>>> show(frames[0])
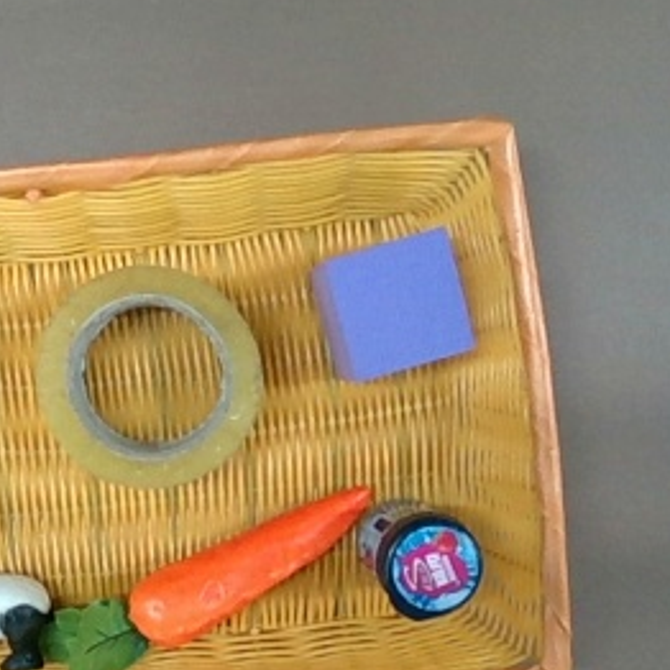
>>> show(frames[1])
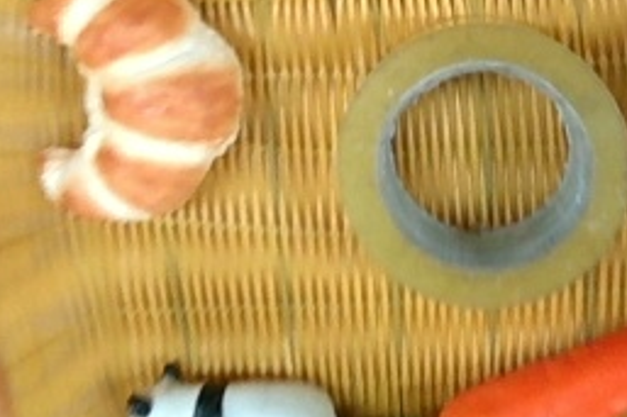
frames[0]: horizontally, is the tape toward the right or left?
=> Left.
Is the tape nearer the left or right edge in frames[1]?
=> Right.
